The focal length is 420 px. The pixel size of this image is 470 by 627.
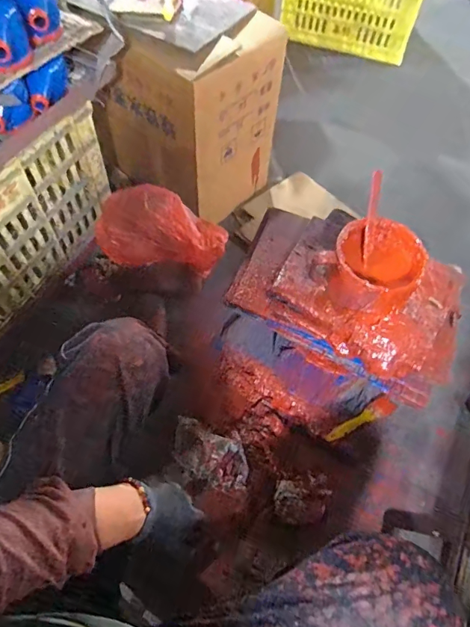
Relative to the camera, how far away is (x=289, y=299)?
0.707 meters

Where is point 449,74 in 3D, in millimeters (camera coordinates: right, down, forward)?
(764, -852, 1503)

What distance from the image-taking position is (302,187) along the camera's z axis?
1.331 metres

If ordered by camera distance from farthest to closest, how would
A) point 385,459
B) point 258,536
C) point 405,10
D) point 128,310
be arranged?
point 405,10 > point 128,310 > point 385,459 > point 258,536

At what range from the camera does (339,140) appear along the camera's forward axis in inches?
56.41

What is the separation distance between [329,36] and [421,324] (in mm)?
1502

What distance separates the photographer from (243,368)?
3.102ft

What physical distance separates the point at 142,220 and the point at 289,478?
595 mm

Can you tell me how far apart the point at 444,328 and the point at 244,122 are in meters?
0.655

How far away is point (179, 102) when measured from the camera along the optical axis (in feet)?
2.978

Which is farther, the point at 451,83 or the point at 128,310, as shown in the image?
the point at 451,83

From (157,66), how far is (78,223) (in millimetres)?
382

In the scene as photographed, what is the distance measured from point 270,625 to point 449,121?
169.6 centimetres

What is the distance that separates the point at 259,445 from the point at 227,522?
159 mm

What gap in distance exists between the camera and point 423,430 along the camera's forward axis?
91.0cm

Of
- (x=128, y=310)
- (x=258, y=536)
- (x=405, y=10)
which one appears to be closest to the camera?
(x=258, y=536)

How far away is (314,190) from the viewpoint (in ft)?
4.320

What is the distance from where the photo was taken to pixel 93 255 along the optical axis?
3.287ft

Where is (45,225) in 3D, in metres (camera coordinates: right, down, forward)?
(-0.387, -0.180, 0.849)

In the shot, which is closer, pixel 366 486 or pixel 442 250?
pixel 366 486

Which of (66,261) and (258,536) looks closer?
(258,536)

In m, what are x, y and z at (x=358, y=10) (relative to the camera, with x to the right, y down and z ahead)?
(0.460, -1.132, 1.572)

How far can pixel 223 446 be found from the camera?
86.8 cm
